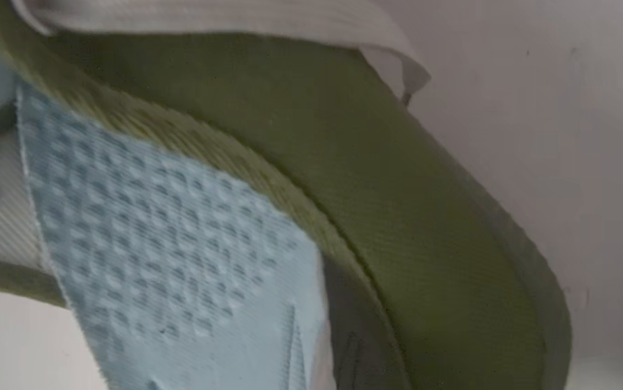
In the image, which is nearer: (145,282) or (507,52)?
(145,282)

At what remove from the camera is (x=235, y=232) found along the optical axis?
98 millimetres

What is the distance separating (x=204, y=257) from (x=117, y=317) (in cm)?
2.5

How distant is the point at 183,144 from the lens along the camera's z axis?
0.259ft

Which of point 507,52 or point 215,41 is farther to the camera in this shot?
point 507,52

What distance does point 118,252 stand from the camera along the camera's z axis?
0.317 ft

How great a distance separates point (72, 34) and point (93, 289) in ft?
0.16

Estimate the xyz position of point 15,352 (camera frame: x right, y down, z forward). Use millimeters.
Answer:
(-232, 115, 328)

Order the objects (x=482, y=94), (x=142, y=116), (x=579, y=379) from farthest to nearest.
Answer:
(x=482, y=94) > (x=579, y=379) > (x=142, y=116)

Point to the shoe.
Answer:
(411, 218)

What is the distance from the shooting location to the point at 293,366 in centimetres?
10.0

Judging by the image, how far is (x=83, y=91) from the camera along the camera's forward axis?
7.2cm

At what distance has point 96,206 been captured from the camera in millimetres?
94

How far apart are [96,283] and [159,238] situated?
1.8cm

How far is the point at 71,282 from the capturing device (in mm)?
96

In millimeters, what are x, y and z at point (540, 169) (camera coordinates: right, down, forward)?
(63, -5, 141)

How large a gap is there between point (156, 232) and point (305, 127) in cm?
3.8

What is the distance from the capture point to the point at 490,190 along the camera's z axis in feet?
0.48
